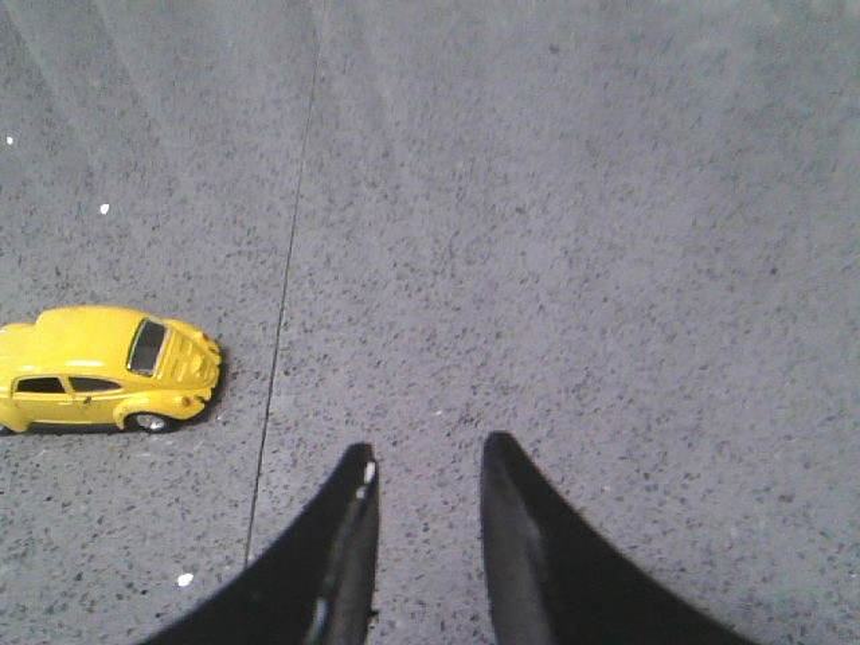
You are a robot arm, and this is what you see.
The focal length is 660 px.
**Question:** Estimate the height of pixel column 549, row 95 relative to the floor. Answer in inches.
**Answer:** It's 0.0 inches up.

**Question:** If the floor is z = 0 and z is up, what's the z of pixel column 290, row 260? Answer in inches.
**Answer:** It's 0.0 inches up.

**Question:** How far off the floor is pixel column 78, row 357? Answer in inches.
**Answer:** It's 1.5 inches up.

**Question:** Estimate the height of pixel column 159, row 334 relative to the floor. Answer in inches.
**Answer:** It's 1.2 inches up.

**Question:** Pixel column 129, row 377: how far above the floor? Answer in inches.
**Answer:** It's 1.2 inches up.

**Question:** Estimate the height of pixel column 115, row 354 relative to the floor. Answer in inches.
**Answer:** Its height is 1.4 inches.

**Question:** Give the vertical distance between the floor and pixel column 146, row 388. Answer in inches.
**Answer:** It's 1.0 inches up.

